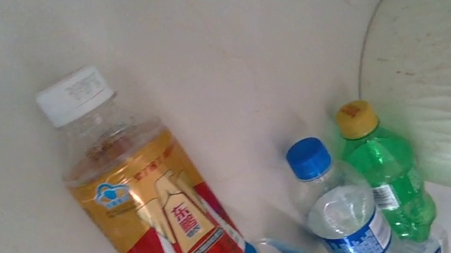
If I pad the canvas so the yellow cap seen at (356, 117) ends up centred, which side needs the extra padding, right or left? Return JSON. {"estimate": "right"}
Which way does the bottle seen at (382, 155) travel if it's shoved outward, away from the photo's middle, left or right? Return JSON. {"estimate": "right"}
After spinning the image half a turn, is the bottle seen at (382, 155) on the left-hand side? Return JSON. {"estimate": "yes"}
